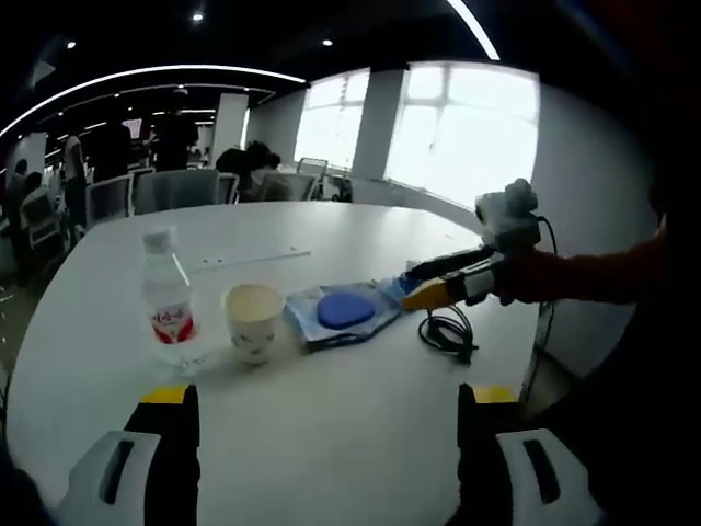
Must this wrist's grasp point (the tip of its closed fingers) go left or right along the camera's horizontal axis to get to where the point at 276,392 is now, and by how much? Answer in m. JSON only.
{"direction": "left", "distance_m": 0.073}

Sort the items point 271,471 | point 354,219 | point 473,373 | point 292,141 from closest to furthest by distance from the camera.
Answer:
point 271,471 < point 473,373 < point 354,219 < point 292,141

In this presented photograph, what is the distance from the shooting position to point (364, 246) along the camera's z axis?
623mm

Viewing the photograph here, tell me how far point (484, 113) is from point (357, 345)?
2.576 m

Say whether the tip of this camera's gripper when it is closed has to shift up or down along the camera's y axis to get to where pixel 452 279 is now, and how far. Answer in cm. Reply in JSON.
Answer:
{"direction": "up", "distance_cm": 4.8}

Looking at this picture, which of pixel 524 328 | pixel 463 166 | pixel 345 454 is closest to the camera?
pixel 345 454

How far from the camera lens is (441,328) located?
37.3 cm

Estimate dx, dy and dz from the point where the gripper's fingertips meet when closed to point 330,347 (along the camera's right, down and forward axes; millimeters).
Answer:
(-15, 47, 184)

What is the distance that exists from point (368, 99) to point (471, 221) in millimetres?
2201

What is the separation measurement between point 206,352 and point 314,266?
0.941 ft

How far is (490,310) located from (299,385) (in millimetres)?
432

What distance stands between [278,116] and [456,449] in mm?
5587

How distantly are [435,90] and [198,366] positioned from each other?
3.057 metres

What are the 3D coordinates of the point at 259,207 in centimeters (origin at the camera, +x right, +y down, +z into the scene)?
(-32.1, -26.4, 82.4)

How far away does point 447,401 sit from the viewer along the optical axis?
24.6 centimetres

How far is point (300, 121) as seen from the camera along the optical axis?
373.5cm

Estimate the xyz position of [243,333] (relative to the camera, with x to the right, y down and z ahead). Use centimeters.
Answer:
(-11.4, 6.5, 24.5)

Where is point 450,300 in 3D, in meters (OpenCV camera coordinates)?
(0.099, 0.022, 0.197)

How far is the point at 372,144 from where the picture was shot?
275.8cm

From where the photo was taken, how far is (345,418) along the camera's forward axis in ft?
0.725

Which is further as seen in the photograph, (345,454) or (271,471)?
(345,454)

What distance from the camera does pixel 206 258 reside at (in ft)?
1.508

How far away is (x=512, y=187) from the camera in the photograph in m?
0.171

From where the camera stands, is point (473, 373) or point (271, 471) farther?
point (473, 373)

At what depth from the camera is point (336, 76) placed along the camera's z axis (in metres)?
2.841

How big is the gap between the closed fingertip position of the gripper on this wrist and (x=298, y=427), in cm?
14.0

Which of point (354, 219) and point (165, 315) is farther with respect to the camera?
point (354, 219)
